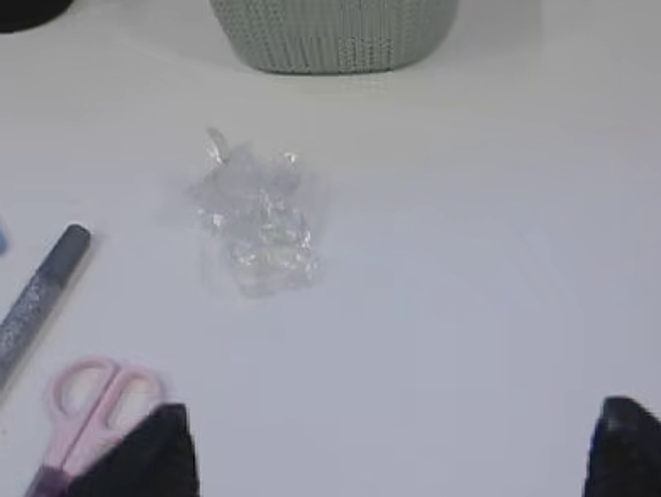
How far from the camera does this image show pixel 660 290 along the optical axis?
15.70 inches

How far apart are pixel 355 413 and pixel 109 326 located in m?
0.13

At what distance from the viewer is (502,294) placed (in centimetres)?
40.7

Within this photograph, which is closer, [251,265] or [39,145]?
[251,265]

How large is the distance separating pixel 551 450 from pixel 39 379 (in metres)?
0.24

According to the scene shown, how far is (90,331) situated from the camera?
41.8 centimetres

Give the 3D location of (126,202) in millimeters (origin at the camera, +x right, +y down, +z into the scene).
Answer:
(-111, -25, 468)

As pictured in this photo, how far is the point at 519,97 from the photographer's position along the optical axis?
19.28 inches

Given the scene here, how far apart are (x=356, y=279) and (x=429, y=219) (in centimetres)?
5.4

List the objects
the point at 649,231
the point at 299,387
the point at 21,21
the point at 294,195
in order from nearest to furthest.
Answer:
the point at 299,387
the point at 649,231
the point at 294,195
the point at 21,21

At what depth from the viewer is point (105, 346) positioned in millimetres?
412

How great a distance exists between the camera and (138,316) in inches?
16.56

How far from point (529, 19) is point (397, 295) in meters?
0.23

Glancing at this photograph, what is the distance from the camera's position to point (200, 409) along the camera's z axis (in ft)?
1.27

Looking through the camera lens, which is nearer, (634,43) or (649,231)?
(649,231)

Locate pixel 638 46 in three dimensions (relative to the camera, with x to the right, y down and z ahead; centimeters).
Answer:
(19.1, -12.6, 50.7)

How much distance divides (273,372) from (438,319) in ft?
0.27

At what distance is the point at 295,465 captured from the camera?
1.197 feet

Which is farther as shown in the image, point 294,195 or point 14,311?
point 294,195

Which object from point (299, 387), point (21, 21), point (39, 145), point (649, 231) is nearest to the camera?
point (299, 387)

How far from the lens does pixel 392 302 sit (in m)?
0.41

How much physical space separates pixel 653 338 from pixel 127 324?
254 mm

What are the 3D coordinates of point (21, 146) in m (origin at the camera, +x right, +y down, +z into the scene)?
(-0.178, -0.059, 0.501)
